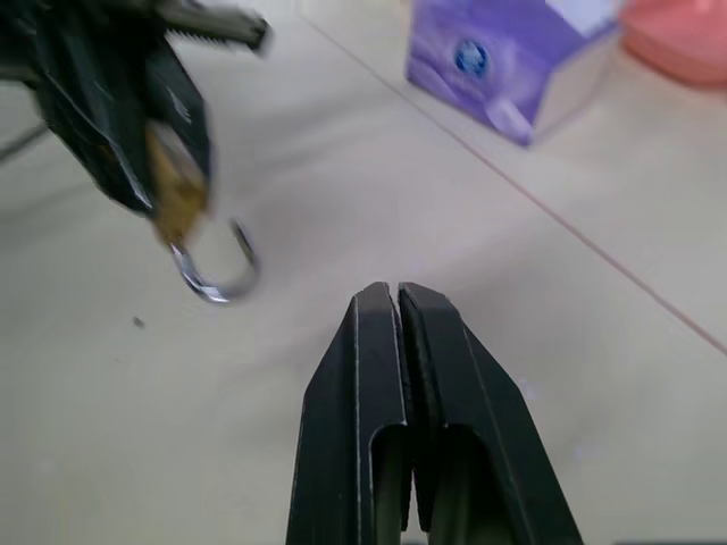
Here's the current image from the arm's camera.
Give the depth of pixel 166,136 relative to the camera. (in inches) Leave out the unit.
4.7

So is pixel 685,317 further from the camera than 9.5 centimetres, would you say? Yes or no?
yes

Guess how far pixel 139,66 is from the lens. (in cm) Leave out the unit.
12.5

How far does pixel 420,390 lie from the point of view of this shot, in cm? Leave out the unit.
6.6

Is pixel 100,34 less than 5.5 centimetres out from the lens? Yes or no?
no

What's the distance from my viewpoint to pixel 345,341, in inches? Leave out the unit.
2.9

